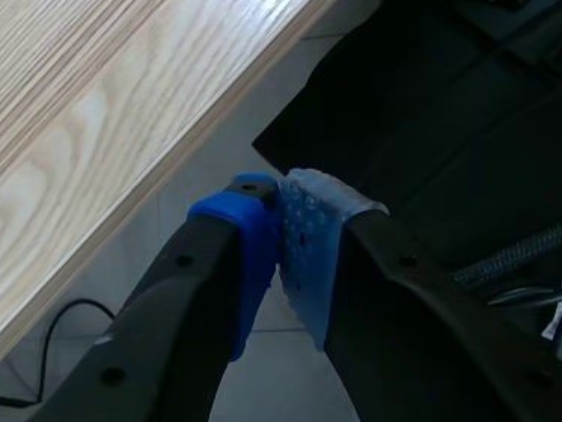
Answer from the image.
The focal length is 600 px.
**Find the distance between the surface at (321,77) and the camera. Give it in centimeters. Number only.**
41.1

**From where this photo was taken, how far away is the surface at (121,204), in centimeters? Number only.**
18.2

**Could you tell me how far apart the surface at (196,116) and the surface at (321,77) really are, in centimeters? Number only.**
24.5

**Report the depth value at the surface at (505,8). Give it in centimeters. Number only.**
39.0

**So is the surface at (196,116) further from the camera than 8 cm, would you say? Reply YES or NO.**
YES.

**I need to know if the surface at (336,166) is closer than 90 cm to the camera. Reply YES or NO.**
YES.

